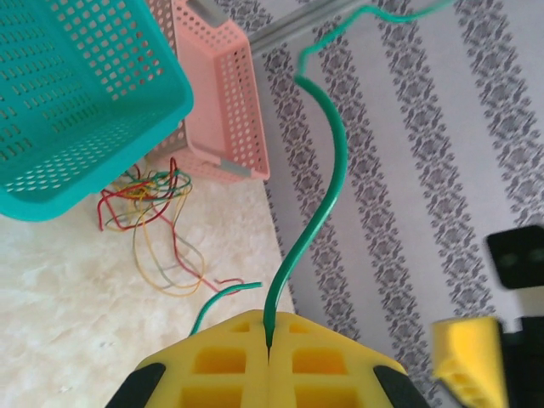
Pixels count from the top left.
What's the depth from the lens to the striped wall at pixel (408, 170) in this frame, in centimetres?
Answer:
67.9 centimetres
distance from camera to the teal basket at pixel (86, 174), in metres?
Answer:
0.257 metres
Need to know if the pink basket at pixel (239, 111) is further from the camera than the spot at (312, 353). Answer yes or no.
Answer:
yes
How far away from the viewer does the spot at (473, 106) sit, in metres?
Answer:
0.619 metres
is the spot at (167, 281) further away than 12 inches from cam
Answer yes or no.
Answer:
yes
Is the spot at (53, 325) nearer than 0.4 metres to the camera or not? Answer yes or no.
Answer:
yes
